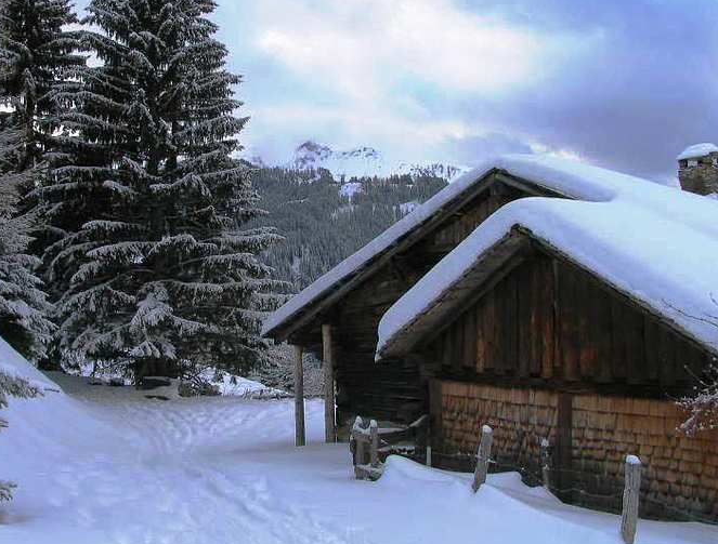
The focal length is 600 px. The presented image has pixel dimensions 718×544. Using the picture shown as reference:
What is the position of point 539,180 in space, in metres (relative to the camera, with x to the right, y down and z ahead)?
(2.96, -1.53, 10.16)

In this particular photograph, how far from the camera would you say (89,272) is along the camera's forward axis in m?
18.3

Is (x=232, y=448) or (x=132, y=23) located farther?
(x=132, y=23)

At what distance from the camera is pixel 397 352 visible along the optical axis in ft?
29.9

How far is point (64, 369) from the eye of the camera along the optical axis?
825 inches

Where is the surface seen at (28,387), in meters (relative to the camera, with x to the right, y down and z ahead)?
(-3.35, 1.18, 5.88)

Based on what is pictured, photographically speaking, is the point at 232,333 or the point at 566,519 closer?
the point at 566,519

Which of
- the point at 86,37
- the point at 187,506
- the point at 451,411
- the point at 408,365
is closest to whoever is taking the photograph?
the point at 187,506

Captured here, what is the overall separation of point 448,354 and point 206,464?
186 inches

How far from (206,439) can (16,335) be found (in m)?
6.07

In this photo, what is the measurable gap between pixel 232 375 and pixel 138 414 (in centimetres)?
439

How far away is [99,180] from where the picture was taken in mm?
18788

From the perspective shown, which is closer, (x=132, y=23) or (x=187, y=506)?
(x=187, y=506)

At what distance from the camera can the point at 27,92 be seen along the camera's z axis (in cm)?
1988

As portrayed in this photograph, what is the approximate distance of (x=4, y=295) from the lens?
13.8m

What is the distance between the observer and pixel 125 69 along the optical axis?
19.1 meters

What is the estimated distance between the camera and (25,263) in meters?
15.7

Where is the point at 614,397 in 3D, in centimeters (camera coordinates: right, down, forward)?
(311, 153, 772)

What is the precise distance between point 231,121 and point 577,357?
47.6 feet

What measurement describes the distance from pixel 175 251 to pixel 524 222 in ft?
45.8

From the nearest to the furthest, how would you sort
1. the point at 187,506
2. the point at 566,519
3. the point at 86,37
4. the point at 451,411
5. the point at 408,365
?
the point at 566,519
the point at 187,506
the point at 451,411
the point at 408,365
the point at 86,37

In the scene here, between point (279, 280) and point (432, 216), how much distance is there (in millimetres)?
9885

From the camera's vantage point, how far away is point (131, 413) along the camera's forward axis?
654 inches
